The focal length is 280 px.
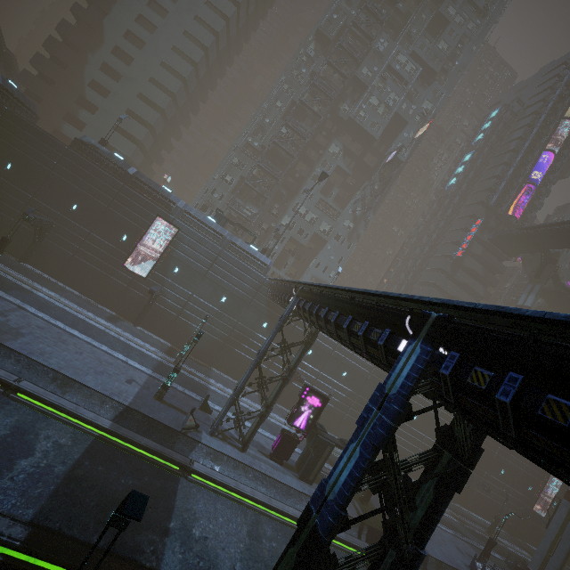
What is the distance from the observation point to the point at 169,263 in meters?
31.2

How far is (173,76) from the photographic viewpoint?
4328cm

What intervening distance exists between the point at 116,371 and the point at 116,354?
2790mm

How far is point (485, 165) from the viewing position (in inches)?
2258

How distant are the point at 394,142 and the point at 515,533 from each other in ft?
212

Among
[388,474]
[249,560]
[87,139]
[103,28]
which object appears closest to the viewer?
[388,474]

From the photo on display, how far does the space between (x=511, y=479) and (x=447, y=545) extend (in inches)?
1019

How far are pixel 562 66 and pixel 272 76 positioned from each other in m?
63.5

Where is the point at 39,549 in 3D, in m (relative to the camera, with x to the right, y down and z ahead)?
(-7.61, 8.19, 8.84)

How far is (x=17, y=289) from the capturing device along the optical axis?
22.5 m

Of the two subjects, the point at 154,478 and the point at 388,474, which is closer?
the point at 388,474

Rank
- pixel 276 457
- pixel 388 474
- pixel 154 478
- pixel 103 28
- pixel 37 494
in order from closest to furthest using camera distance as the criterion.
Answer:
pixel 388 474 < pixel 37 494 < pixel 154 478 < pixel 276 457 < pixel 103 28

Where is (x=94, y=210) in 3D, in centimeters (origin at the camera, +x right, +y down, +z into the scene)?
(-1969, -770, 2952)

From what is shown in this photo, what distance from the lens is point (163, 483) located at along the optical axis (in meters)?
15.0

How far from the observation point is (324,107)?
46.9 metres

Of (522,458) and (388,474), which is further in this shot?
(522,458)

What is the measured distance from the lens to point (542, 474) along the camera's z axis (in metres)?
43.7

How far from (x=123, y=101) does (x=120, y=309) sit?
32.5 m

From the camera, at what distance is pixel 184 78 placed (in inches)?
1737

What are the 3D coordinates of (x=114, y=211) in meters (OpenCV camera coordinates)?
(-17.78, -7.66, 29.70)

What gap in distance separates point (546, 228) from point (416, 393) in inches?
2036

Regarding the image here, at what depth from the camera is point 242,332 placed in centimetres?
3303

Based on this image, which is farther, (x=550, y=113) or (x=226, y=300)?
(x=550, y=113)
